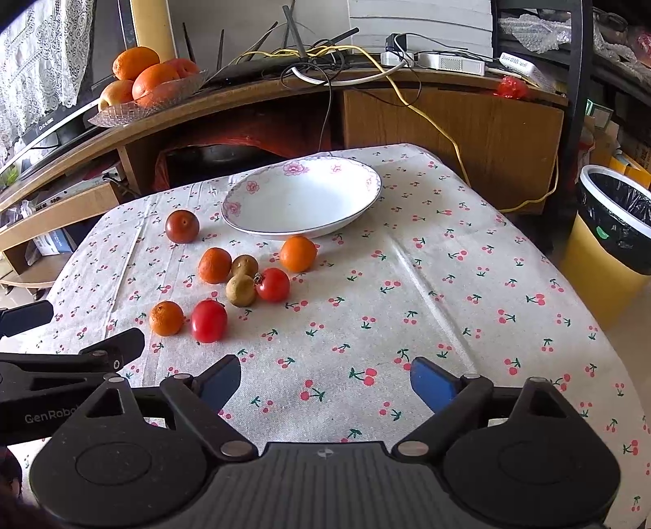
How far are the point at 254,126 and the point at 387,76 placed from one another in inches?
9.85

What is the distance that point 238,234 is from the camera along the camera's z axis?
0.33 metres

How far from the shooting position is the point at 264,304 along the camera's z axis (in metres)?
0.25

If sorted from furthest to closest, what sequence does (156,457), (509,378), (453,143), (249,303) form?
1. (453,143)
2. (249,303)
3. (509,378)
4. (156,457)

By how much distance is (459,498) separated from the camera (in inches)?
1.55

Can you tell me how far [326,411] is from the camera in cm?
17.6

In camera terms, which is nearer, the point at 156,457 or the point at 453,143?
the point at 156,457

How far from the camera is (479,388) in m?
0.08

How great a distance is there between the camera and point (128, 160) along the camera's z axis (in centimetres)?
42.6

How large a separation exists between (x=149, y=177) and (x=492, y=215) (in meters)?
0.58

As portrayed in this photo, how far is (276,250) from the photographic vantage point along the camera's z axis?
30.2cm

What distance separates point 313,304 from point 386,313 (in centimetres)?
5.9

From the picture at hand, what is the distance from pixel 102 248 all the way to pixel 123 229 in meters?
0.05

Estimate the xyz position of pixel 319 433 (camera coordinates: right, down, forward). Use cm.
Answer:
(-0.5, 8.7, 16.6)

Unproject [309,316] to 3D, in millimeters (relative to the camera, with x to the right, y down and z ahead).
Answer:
(-14, 23, 236)

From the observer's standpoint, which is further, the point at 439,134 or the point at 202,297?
the point at 439,134

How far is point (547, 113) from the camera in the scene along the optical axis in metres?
0.37

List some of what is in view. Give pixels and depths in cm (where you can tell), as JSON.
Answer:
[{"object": "fruits", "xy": [208, 320], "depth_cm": 21.5}, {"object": "black liner", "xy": [614, 228]}]
